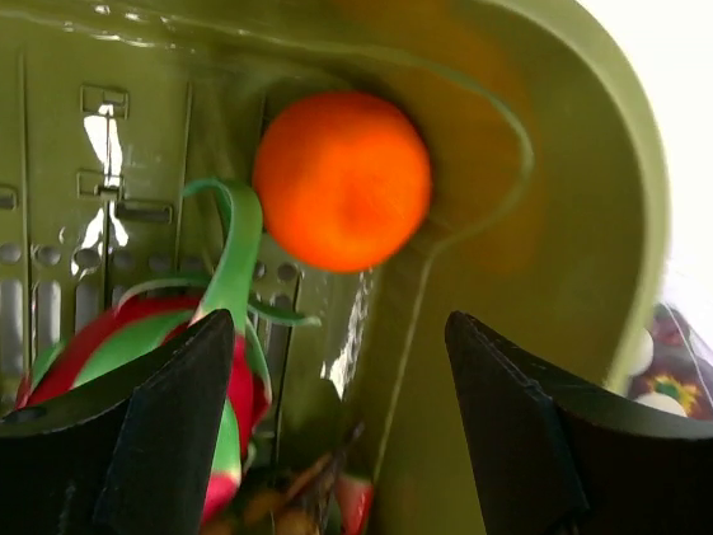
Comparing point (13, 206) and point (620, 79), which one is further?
point (13, 206)

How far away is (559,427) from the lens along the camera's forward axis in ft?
0.247

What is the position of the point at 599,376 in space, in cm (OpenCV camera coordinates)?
(7.3, 3.3, 14.9)

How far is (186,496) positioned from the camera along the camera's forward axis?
10.4cm

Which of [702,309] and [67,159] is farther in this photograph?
[702,309]

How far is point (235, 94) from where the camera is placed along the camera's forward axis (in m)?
0.221

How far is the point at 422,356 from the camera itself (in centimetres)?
23.8

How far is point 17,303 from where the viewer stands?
8.91 inches

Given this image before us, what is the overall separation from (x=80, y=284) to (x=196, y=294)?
0.066 meters

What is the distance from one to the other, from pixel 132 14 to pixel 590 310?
19.7cm

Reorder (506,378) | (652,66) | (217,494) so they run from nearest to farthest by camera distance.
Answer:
1. (506,378)
2. (217,494)
3. (652,66)

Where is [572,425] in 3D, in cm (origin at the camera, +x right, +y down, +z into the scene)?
(3.1, 2.3, 7.1)

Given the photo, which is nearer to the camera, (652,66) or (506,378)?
(506,378)

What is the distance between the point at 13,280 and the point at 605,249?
242 mm

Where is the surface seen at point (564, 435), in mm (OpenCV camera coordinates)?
(31, 25, 74)

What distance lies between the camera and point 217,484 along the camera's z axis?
0.184m

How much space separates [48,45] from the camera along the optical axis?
19.2 centimetres

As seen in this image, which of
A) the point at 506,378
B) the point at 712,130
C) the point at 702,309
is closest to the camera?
the point at 506,378

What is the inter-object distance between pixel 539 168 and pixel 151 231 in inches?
6.85

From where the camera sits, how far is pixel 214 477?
0.183 meters

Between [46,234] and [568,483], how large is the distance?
230mm

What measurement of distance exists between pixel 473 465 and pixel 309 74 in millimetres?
175

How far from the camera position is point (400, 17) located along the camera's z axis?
4.93 inches
